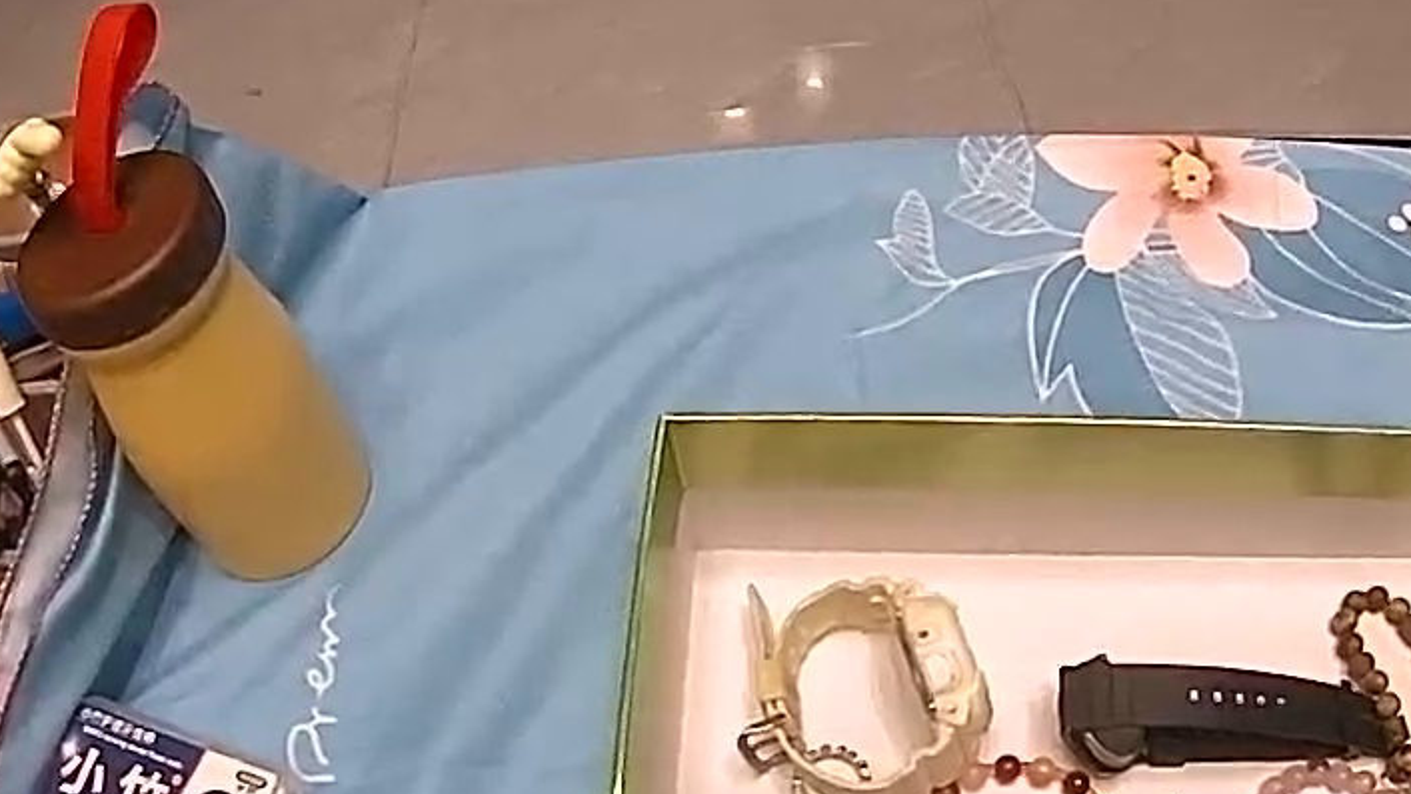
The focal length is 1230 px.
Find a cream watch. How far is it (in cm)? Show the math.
Pixel: (912, 615)
Opposite edges: (756, 710), (985, 684)
Span in pixels = √((985 - 756)² + (710 - 684)²) = 230 px
Actual span ≈ 6.6 cm
Distance from the camera = focal length · actual span / span in pixels = 1230 · 6.6 / 230 = 35.3 cm
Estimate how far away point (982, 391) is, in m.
0.419
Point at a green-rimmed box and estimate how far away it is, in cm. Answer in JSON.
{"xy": [1144, 543], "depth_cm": 37.1}
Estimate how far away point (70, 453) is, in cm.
32.6
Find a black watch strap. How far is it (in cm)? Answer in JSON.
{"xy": [1122, 715], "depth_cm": 32.8}
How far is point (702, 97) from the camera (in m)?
1.169
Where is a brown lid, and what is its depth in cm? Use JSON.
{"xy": [100, 291], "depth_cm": 27.5}
